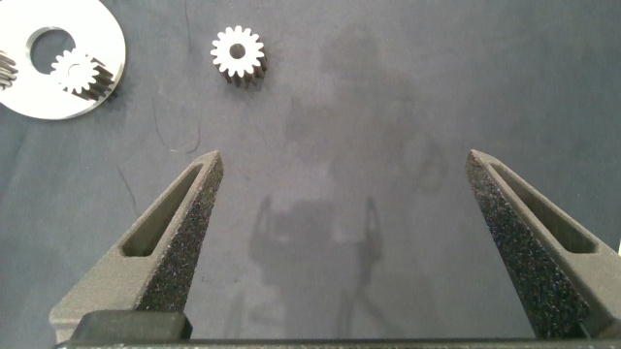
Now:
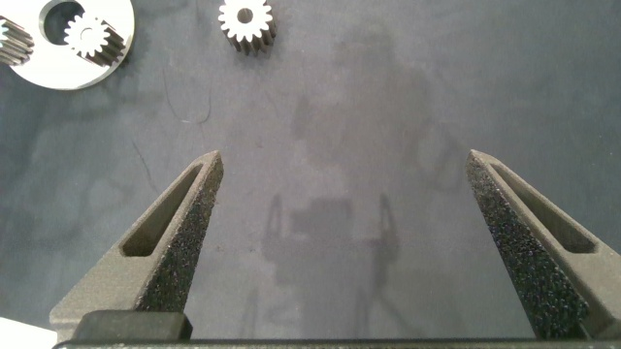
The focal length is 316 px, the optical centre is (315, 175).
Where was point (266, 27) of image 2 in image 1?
[258, 63]
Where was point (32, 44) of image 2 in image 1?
[16, 70]
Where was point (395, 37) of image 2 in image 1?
[382, 76]
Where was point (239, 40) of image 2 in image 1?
[230, 74]
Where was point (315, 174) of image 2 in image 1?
[301, 206]
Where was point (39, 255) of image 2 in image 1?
[14, 283]
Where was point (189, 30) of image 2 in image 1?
[180, 59]
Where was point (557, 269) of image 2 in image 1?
on the gripper
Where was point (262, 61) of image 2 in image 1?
[252, 93]
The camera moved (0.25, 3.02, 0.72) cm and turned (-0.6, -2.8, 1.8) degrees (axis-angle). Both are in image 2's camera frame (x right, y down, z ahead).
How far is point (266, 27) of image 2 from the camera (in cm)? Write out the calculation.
Same point in image 1: (258, 63)
Lens distortion: small
With the camera's turn undone = (258, 63) rotated by (0.6, 2.8, -1.8) degrees = (270, 62)
Parallax in y = 62 - 27 = 35 px
Pixels from centre = 62 - 175 = -113 px
Depth = (focal length * move down - pixels from centre * move ahead) / parallax = (316 * 3.02 - (-113) * 0.72) / 35 = (954.32 - (-81.36)) / 35 = 1035.68 / 35 = 29.6 cm
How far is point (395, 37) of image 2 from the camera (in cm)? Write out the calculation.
Same point in image 1: (382, 76)
Lens distortion: small
With the camera's turn undone = (382, 76) rotated by (0.6, 2.8, -1.8) degrees = (395, 69)
Parallax in y = 69 - 37 = 32 px
Pixels from centre = 69 - 175 = -106 px
Depth = (focal length * move down - pixels from centre * move ahead) / parallax = (316 * 3.02 - (-106) * 0.72) / 32 = (954.32 - (-76.32)) / 32 = 1030.64 / 32 = 32.2 cm
